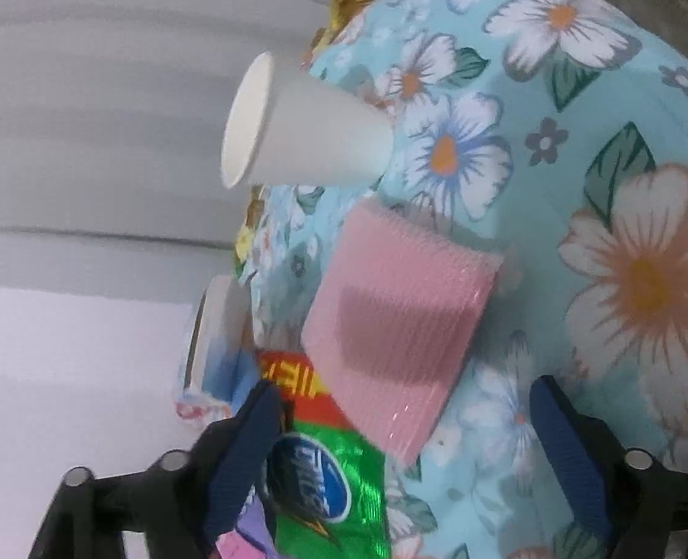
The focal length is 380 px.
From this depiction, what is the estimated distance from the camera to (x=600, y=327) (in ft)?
0.293

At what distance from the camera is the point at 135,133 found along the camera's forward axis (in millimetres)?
960

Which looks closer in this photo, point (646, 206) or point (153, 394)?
point (646, 206)

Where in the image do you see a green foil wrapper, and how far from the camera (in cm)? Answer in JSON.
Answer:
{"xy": [331, 504], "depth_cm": 19.2}

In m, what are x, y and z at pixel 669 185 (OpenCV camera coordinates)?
(0.084, -0.026, 0.069)

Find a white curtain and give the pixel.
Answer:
(62, 101)

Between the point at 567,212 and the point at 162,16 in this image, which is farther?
the point at 162,16

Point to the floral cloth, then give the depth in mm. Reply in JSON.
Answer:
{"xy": [673, 253], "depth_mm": 69}

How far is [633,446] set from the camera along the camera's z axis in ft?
0.240

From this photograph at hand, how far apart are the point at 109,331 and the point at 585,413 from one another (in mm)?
1423

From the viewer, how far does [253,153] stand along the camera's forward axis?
0.578 ft

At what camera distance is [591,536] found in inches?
3.05

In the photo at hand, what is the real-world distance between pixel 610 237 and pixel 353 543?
8.52 inches

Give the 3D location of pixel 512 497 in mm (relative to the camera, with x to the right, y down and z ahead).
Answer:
(58, 80, 110)

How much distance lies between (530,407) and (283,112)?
16.5 centimetres

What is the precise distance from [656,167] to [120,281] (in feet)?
4.650

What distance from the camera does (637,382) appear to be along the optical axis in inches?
2.99

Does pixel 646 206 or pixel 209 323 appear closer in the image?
pixel 646 206

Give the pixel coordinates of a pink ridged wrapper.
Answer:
[398,327]

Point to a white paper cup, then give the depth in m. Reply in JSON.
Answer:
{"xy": [300, 131], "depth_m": 0.179}

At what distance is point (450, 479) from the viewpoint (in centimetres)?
14.3

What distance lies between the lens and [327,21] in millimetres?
852
